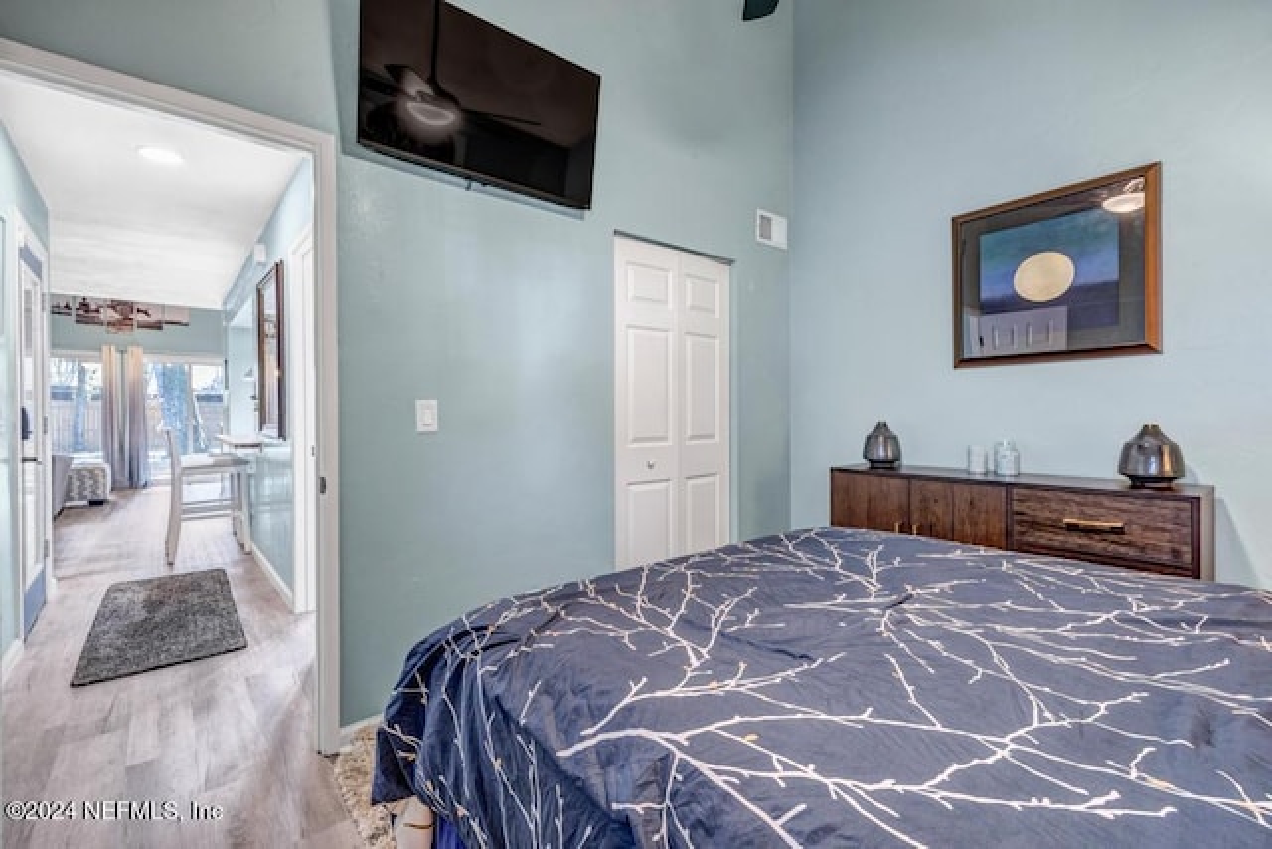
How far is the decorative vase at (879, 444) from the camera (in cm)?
287.7
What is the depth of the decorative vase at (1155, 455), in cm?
206.8
